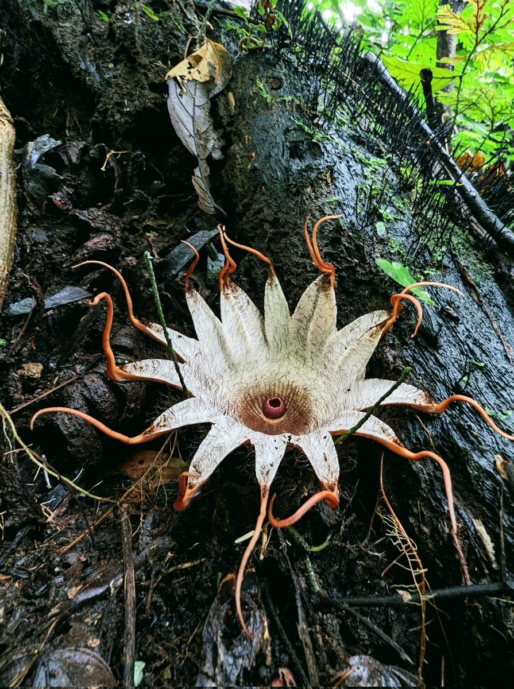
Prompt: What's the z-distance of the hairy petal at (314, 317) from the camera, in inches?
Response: 12.7 in.

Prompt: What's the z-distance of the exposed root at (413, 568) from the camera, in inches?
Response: 10.7 in.

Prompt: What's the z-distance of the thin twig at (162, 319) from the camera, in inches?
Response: 10.3 in.

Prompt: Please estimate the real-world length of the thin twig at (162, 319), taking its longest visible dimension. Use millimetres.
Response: 80 mm.

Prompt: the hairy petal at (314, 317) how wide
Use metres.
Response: 0.028 m.

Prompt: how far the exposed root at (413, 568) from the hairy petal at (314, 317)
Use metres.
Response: 0.159 m.

